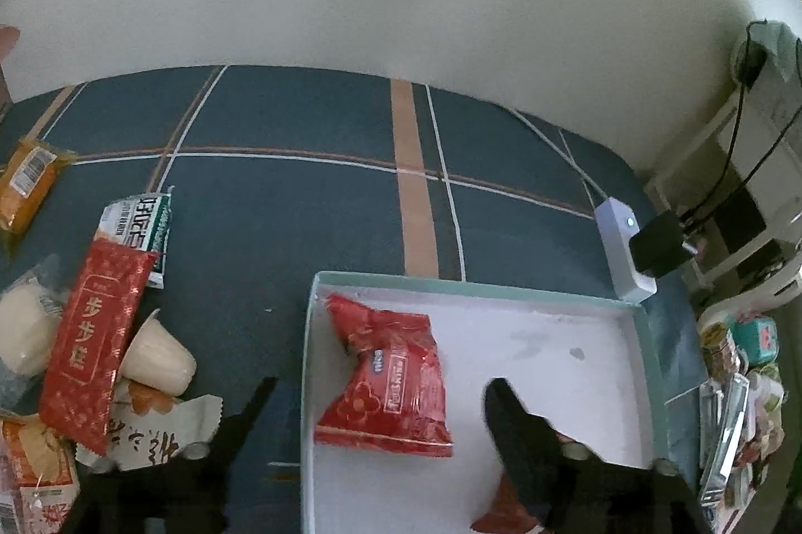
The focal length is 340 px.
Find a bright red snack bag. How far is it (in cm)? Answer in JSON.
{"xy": [390, 377], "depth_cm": 16.2}
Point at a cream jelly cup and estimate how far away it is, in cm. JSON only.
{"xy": [158, 361], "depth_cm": 14.8}
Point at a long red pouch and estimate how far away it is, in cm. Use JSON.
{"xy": [94, 341], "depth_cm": 13.1}
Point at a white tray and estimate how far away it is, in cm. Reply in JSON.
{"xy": [640, 329], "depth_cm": 25.6}
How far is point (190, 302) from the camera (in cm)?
19.1
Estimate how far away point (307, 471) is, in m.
0.147
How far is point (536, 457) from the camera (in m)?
0.072
